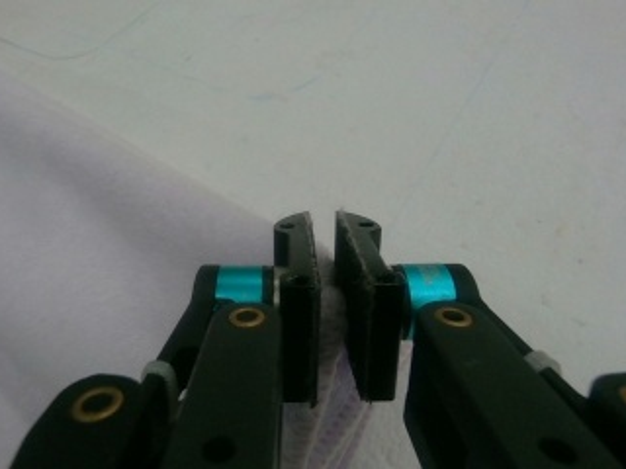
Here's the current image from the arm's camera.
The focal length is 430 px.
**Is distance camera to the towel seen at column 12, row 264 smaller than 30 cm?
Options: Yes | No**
Yes

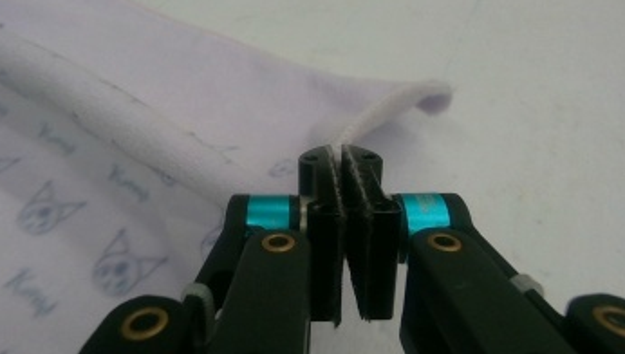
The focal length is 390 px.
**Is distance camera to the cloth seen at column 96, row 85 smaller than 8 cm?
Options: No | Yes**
No

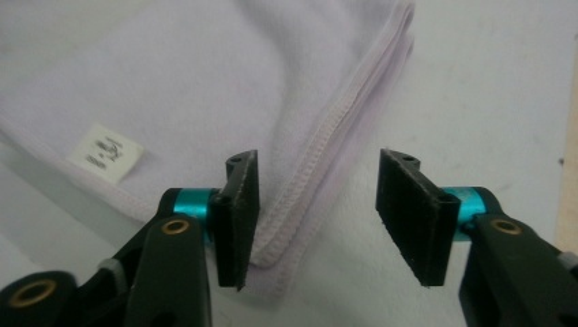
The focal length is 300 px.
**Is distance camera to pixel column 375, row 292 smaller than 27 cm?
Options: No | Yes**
Yes

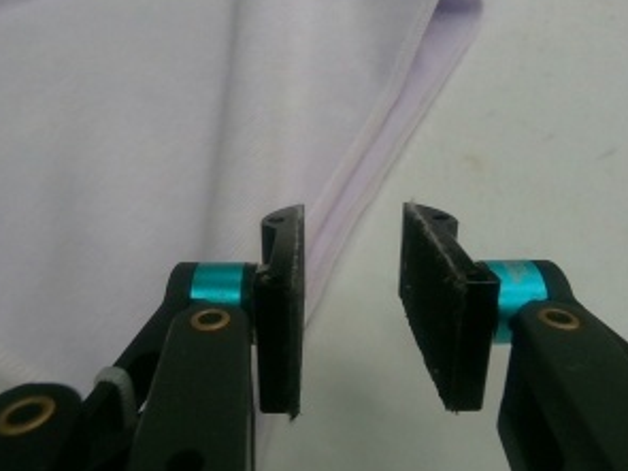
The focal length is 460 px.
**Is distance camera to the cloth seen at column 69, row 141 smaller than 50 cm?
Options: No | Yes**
Yes

